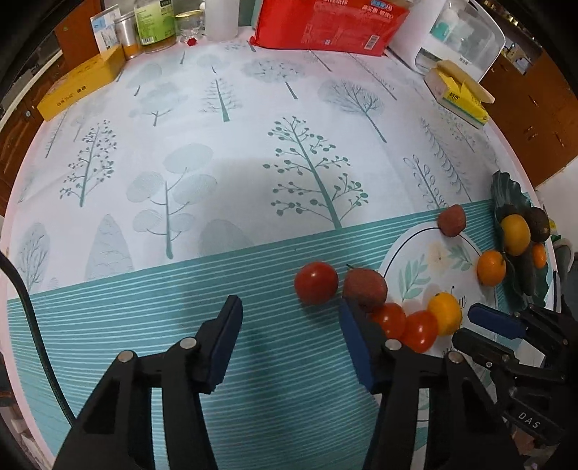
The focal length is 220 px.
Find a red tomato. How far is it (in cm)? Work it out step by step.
Position in the image: (316, 283)
Opposite edges: (294, 283), (338, 283)
Apparent size = 338 - 294 = 44 px
Physical size: about 2.7 cm
Distance from the camera = focal length * physical size / apparent size = 220 * 2.7 / 44 = 13.5 cm
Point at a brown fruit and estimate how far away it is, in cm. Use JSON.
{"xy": [452, 219], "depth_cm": 16.2}
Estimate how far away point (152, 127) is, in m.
0.173
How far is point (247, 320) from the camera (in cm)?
13.6
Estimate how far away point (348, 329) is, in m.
0.098
